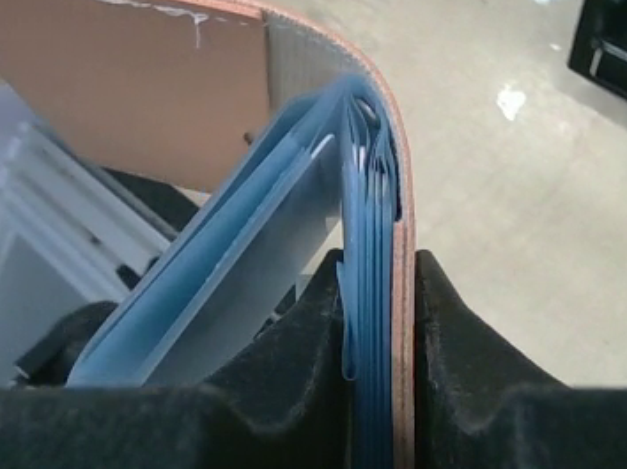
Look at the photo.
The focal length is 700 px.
The camera sees the surface at [549, 66] at a depth of 39 centimeters.
The camera sees the surface at [174, 151] at a depth of 16 centimeters.
The camera sees the surface at [278, 119] at a depth of 12 centimeters.
